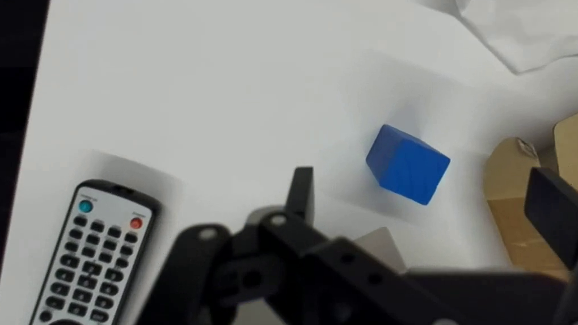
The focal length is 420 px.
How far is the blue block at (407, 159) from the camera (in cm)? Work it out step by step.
Actual span ≈ 3.1 cm
Edge pixels: (392, 191), (418, 139)
Span in pixels = √((418 − 392)² + (191 − 139)²) = 58 px
Distance from the camera = focal length × actual span / span in pixels = 420 × 3.1 / 58 = 22.4 cm
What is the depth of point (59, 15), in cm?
24.5
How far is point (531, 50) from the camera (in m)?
0.27
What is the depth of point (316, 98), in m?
0.27
